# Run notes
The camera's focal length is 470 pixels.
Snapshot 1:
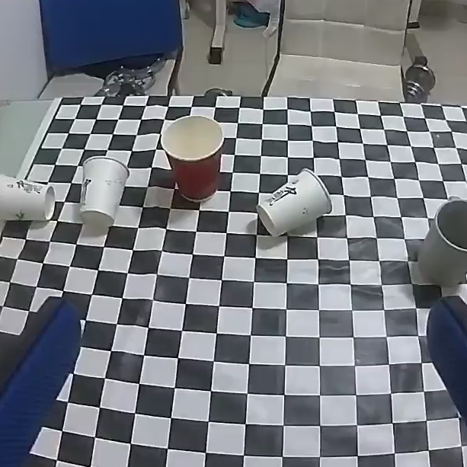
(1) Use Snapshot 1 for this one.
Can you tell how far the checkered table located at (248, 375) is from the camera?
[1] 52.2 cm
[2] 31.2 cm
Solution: 1
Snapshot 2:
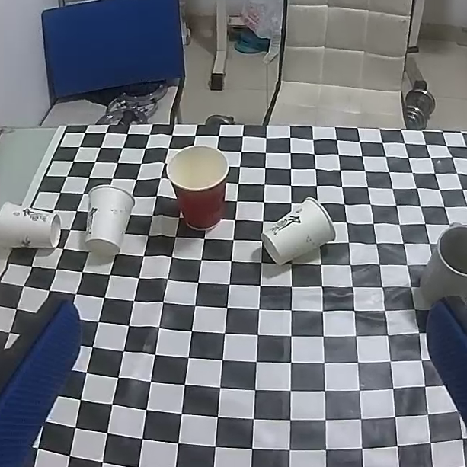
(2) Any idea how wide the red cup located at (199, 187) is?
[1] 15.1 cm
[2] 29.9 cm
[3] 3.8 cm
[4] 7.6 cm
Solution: 4
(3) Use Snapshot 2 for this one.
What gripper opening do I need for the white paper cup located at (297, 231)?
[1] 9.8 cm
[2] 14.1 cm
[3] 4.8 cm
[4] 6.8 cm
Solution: 1
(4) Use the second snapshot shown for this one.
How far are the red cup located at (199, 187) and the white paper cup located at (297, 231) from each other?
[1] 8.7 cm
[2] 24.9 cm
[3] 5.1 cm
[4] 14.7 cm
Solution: 4
